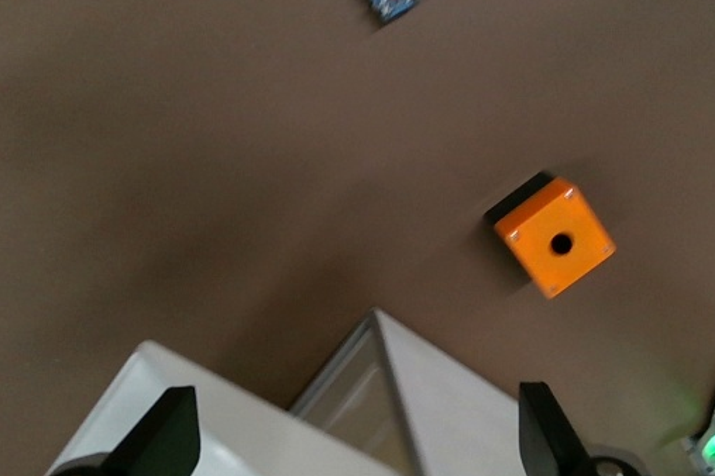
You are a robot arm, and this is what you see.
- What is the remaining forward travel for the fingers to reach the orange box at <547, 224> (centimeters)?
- Roughly 30.3 cm.
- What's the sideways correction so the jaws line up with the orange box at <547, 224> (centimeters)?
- 14.4 cm to the right, approximately.
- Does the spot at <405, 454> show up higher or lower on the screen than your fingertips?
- In the image, the spot at <405, 454> appears lower than the fingertips.
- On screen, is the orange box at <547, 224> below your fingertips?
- No.
